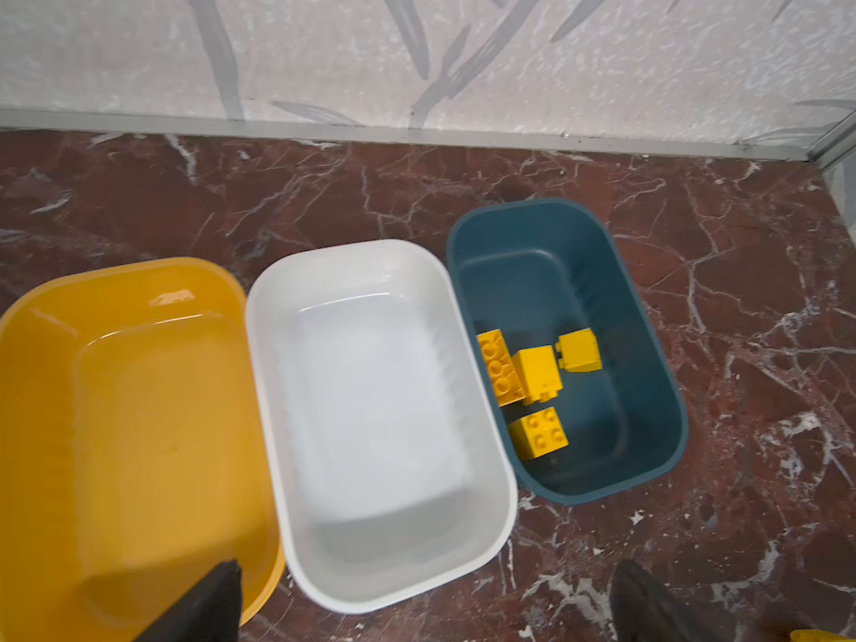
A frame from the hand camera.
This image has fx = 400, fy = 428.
Input: In terms of the image's left and right, which way does the yellow brick @ (537, 431) go to reach the white tub @ (393, 479)?
a: right
b: left
Output: b: left
Input: Is the claw left of the yellow lego @ (501, 369)?
a: No
b: Yes
Output: b: Yes
Input: Moving the yellow lego @ (501, 369) toward the white tub @ (393, 479): up or down, as seen in the picture?
a: up
b: down
Output: b: down
